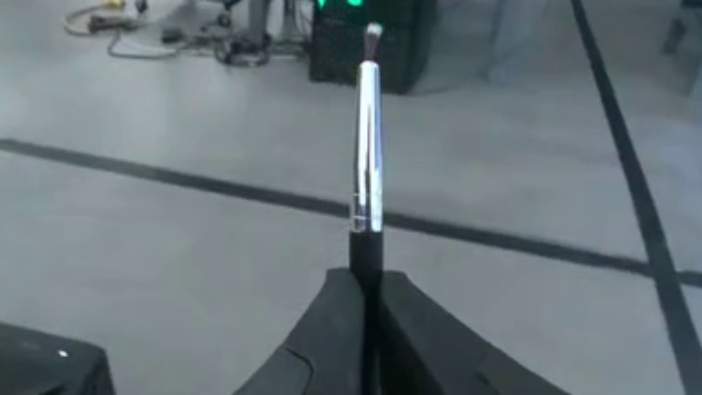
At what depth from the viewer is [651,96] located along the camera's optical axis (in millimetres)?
2766

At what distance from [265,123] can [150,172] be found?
20.78 inches

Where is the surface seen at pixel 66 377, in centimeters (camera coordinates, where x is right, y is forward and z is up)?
(-34.3, 69.4, -21.7)

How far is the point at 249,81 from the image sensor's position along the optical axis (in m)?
2.577

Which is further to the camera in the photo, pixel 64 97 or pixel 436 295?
pixel 64 97

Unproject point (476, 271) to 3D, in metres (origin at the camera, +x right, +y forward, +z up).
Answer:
(0.346, 1.692, -0.207)

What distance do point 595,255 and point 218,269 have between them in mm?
1091

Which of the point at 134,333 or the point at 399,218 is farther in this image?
the point at 399,218

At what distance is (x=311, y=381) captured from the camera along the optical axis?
66 millimetres

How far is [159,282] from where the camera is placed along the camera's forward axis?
5.059 ft

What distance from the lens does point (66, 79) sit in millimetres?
2460

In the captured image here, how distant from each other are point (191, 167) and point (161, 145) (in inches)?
7.23

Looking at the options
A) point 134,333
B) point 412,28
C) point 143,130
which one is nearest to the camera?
point 134,333

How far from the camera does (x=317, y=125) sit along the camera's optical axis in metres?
2.314

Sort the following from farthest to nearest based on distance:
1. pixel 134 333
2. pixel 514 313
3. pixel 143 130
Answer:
pixel 143 130 → pixel 514 313 → pixel 134 333

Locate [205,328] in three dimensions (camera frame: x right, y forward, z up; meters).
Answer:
(-0.357, 1.436, -0.320)

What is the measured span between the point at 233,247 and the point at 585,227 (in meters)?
1.088

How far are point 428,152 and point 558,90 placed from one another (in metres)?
0.895

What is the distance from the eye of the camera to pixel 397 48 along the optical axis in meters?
2.514

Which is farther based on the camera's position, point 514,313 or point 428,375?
point 514,313

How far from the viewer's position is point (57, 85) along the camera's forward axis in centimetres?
240.7

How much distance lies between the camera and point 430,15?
2.565 m

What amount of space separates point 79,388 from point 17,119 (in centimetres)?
181.9
